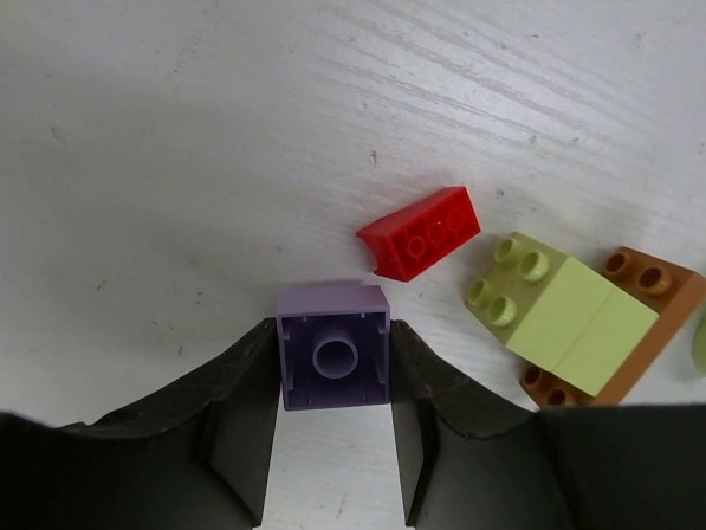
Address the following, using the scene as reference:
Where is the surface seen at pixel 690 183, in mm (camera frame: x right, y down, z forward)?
(117, -28, 160)

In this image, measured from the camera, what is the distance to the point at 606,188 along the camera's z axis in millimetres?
156

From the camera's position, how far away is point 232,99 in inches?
5.18

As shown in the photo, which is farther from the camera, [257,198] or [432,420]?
[257,198]

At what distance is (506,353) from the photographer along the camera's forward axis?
16.9cm

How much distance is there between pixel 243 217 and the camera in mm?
141

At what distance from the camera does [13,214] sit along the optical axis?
13.2cm

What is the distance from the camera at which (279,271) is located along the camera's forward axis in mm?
148

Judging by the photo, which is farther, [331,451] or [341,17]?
[331,451]

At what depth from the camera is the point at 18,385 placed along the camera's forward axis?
0.479 ft

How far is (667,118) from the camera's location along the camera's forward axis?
15.2 centimetres

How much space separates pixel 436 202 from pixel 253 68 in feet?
0.21

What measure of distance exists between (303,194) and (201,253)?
36mm

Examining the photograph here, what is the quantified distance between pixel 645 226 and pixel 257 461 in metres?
0.15

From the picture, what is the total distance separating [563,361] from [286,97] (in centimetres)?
11.2

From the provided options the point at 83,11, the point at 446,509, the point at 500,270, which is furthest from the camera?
the point at 500,270

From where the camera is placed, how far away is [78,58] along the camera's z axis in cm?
12.3

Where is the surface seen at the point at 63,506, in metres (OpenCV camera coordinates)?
(-0.026, 0.022, 0.041)

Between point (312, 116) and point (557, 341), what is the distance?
9.7 centimetres

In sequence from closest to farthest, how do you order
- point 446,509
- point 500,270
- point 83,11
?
point 446,509 < point 83,11 < point 500,270

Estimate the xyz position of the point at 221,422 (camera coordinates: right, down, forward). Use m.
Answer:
(-0.022, 0.027, 0.077)

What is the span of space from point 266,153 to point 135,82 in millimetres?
39
